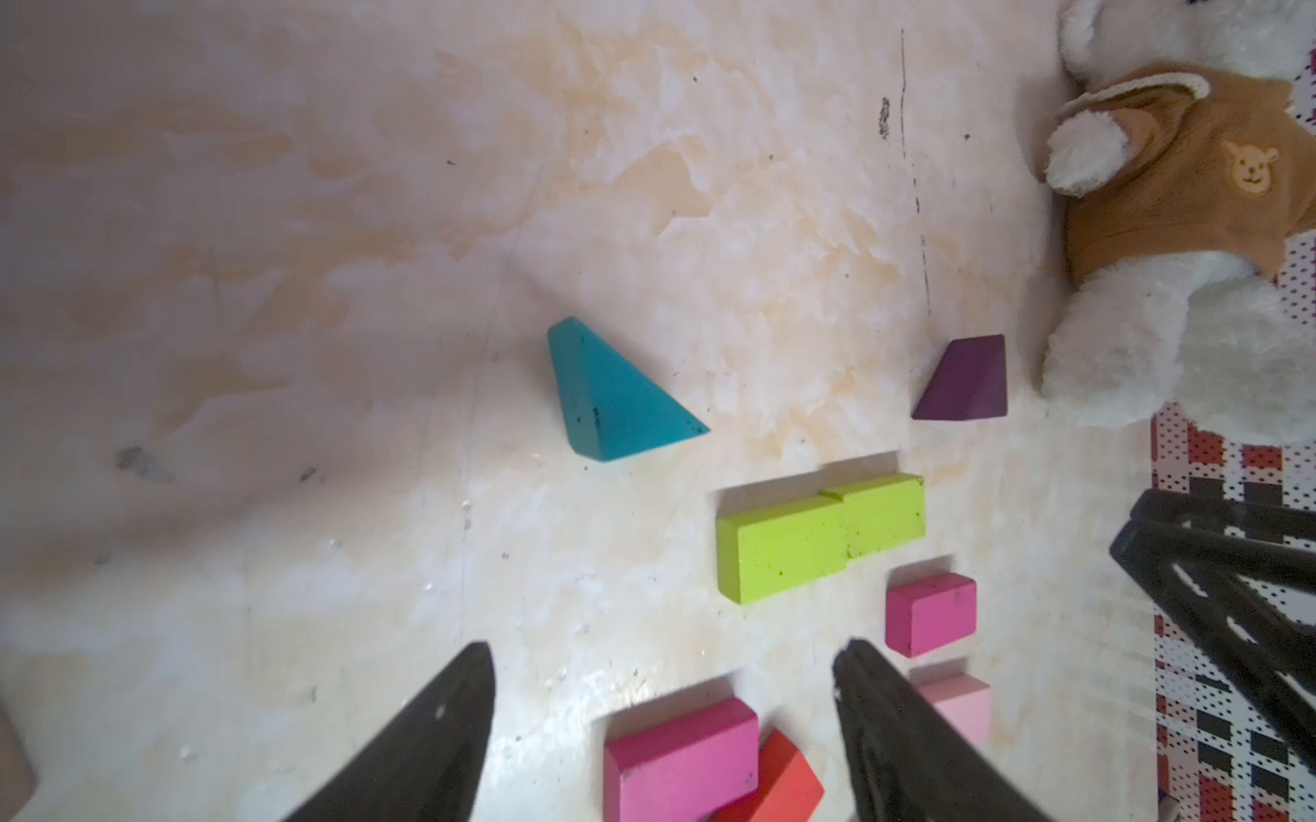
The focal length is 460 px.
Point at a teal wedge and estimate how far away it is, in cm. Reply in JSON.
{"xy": [613, 399], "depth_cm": 13.7}
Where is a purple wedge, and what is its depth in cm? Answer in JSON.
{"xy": [967, 381], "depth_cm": 24.6}
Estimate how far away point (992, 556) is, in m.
0.298
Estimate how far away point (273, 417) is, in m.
0.122
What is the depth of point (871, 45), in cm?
23.8
